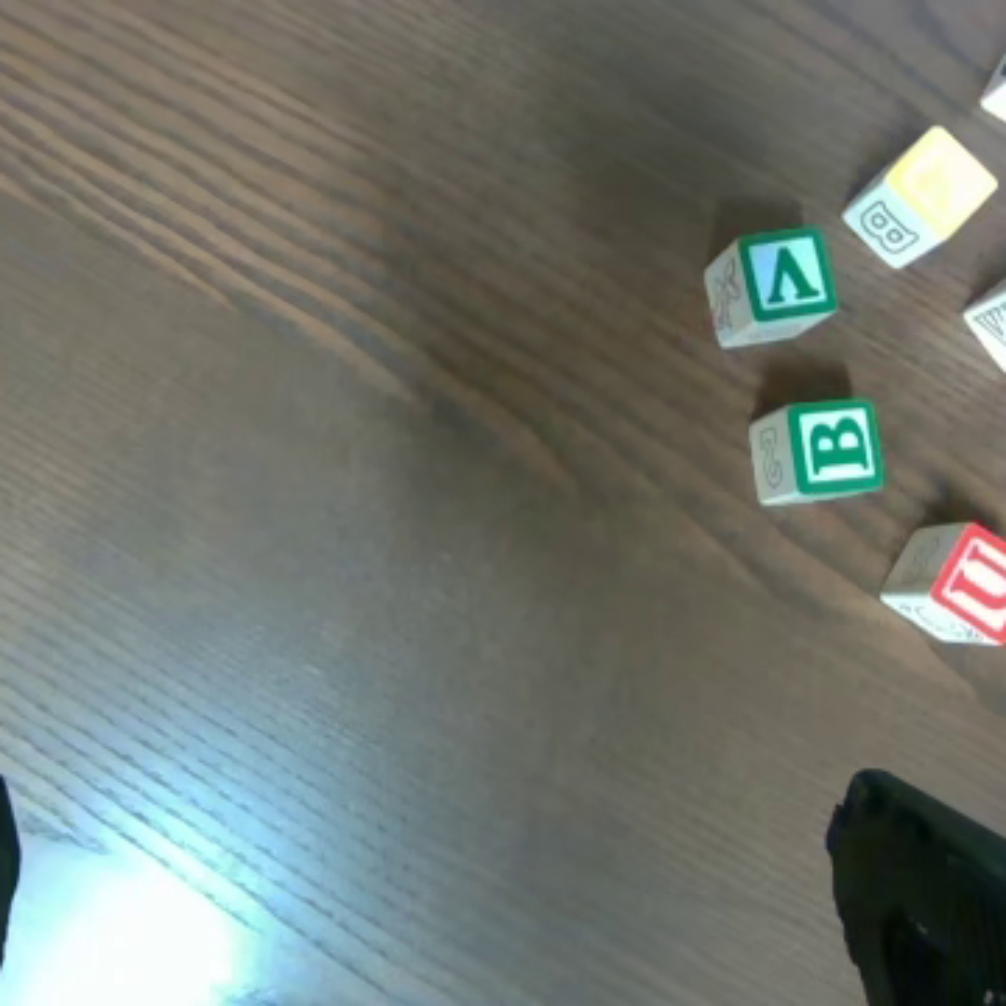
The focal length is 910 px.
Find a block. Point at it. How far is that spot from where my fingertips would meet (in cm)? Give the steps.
Where the fingertips would meet: at (407, 825), depth ≈ 9.5 cm
Block: at (929, 191), depth ≈ 30.7 cm
Forward = object depth - fingertip depth = 30.7 - 9.5 = 21.2 cm
Right of the fingertips ≈ 17.5 cm
Down from the fingertips ≈ -14.0 cm
Distance = √(forward² + right² + down²) = √(21.2² + 17.5² + (-14.0)²) = 30.8 cm
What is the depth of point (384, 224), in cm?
32.7
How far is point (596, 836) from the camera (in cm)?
30.8
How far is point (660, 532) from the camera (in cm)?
32.0
